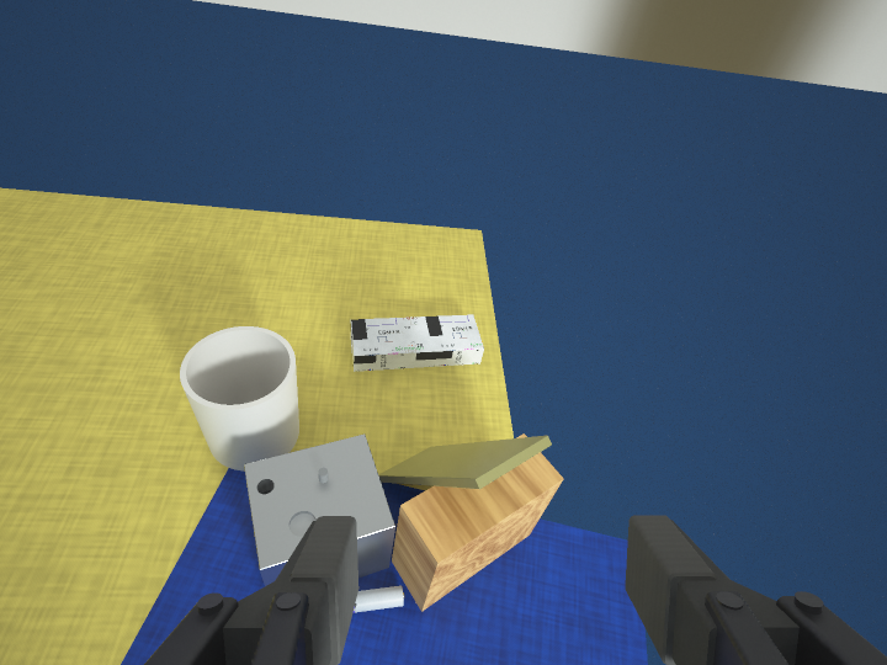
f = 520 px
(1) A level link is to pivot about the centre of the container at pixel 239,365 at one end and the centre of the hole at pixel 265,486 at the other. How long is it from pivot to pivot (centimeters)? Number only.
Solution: 10.2
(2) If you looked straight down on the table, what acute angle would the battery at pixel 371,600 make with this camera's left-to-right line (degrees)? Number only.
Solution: 9
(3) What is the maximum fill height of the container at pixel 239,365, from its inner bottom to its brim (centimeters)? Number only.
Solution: 9.6
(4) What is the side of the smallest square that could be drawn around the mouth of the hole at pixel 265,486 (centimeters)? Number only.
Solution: 1.2
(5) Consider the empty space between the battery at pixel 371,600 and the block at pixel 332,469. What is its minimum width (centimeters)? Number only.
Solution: 0.8
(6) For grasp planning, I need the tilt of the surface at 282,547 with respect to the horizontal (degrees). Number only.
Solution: 0
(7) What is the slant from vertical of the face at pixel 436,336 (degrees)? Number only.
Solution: 90
